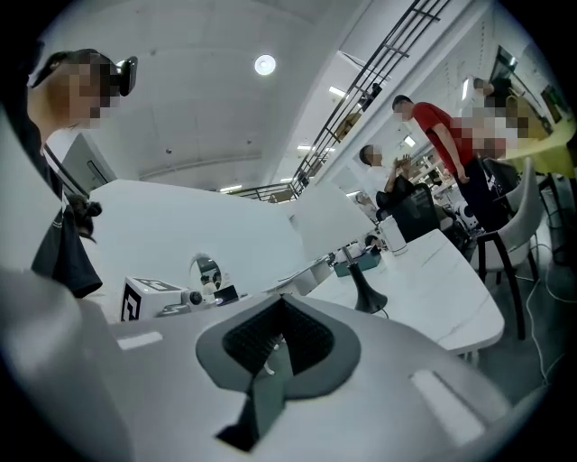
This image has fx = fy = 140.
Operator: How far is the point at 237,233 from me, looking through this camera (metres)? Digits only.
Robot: 2.22
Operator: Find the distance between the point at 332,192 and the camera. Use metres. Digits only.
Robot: 0.32
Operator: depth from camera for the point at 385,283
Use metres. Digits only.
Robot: 0.37
